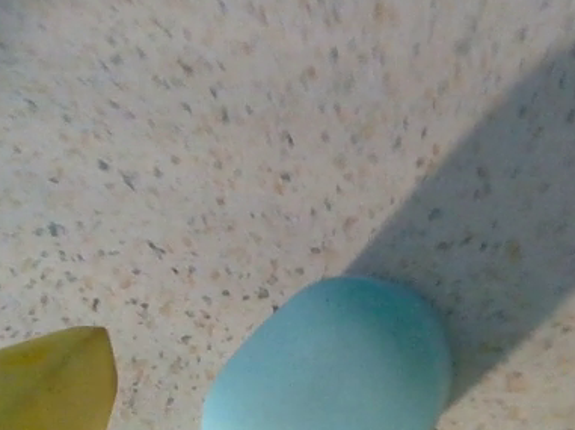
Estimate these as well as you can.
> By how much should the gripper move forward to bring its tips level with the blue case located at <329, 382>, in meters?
The blue case located at <329, 382> is 0.019 m ahead.
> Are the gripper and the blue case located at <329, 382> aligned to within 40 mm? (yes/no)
Yes.
